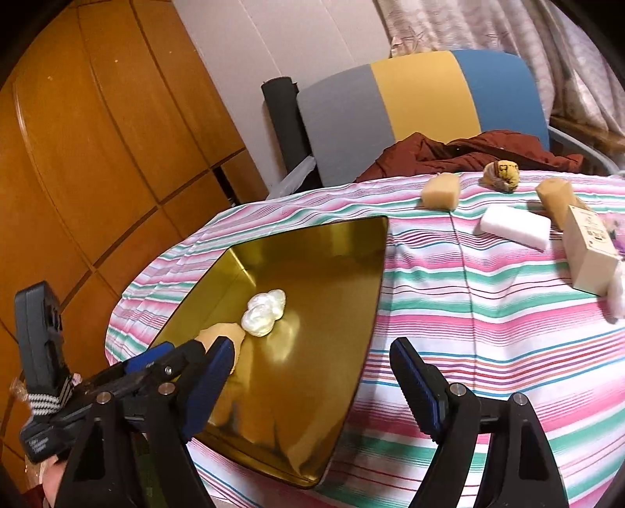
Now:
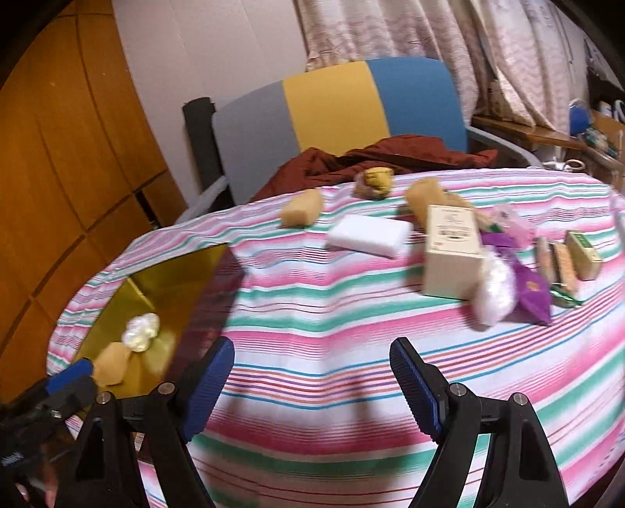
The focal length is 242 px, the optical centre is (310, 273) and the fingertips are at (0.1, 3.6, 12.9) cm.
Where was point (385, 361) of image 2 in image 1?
[561, 346]
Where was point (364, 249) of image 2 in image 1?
[517, 239]
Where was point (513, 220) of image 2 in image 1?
[621, 228]
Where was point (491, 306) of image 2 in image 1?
[623, 302]
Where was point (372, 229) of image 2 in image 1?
[522, 220]
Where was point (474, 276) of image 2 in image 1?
[611, 275]
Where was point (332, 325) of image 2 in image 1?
[509, 311]
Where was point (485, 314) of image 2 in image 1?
[618, 309]
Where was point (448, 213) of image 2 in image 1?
[584, 215]
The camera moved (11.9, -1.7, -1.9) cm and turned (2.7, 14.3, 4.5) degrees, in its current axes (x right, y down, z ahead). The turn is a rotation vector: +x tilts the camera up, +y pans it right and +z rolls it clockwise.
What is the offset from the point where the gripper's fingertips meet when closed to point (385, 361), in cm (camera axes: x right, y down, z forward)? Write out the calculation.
Same point in image 1: (561, 346)
Lens distortion: too large to triangulate
Estimated depth ~ 17.3 cm
Right of the camera ~ 5.8 cm
Down from the camera ~ 6.8 cm
From the fingertips = (right, down, depth) - fingertips = (5.8, 6.8, 17.3) - (0.1, 3.6, 12.9) = (5.7, 3.2, 4.4) cm
Between the fingers? no
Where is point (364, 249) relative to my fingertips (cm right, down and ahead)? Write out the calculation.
Same point in image 1: (517, 239)
Lens distortion: too large to triangulate
Estimated depth ~ 27.7 cm
Right of the camera ~ 6.3 cm
Down from the camera ~ -2.9 cm
From the fingertips = (right, down, depth) - fingertips = (6.3, -2.9, 27.7) - (0.1, 3.6, 12.9) = (6.2, -6.5, 14.8) cm
Between the fingers? no
